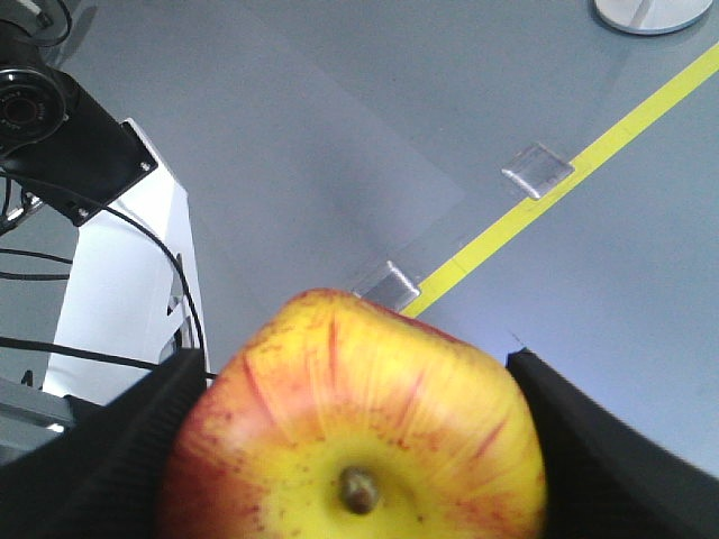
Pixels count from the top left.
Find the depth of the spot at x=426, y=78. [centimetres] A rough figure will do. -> Looks like 150cm.
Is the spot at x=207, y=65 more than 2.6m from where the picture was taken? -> No.
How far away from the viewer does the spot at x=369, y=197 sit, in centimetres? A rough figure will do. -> Roughly 136cm from the viewpoint.
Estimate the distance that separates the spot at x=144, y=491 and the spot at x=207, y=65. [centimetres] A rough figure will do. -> Close to 188cm.
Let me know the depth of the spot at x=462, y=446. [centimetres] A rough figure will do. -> It's 9cm away.
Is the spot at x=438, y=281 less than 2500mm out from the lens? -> Yes.
